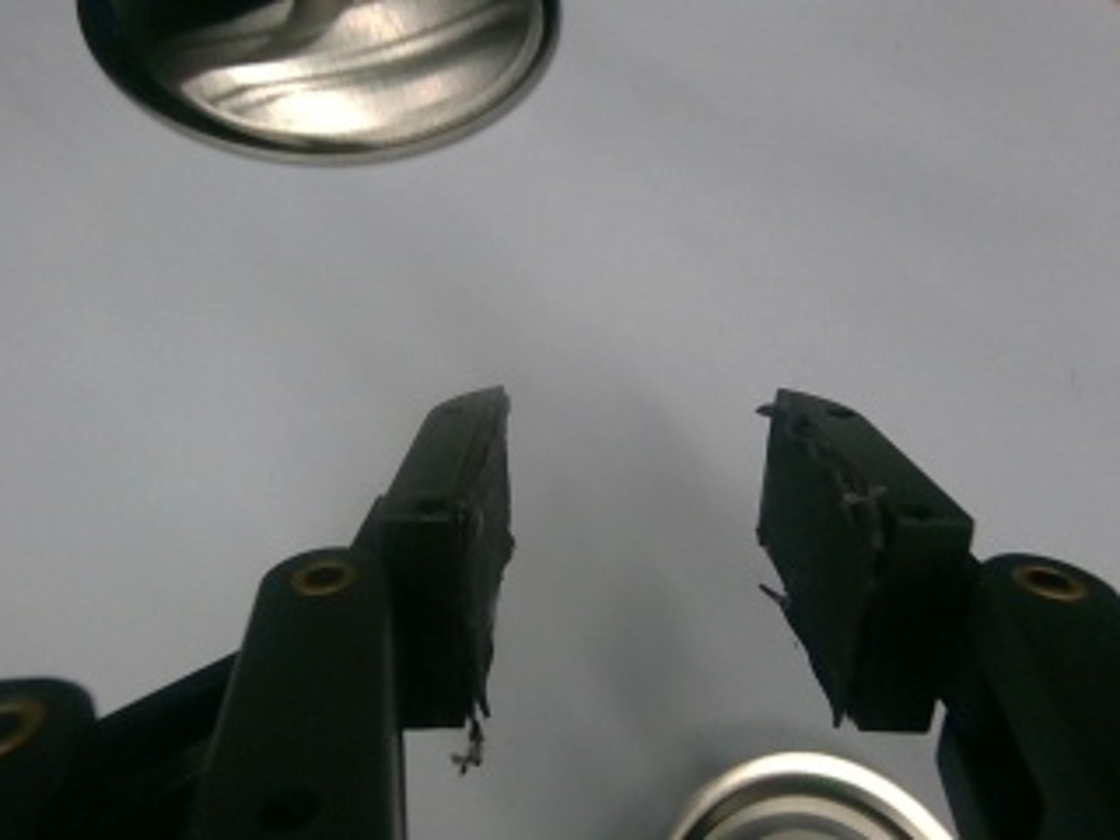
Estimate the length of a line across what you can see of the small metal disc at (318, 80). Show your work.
Real span ≈ 12.2 cm
Edge pixels: (113, 80), (537, 80)
Apparent span = 537 - 113 = 424 px
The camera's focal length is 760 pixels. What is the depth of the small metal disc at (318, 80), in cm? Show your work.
Distance = focal length × real span / apparent span = 760 × 12.2 / 424 = 21.9 cm
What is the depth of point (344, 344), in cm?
19.1
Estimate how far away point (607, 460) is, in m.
0.19
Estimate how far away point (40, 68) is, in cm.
21.6
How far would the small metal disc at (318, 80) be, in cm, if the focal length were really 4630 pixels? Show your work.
Distance = focal length × real span / apparent span = 4630 × 12.2 / 424 = 133.2 cm
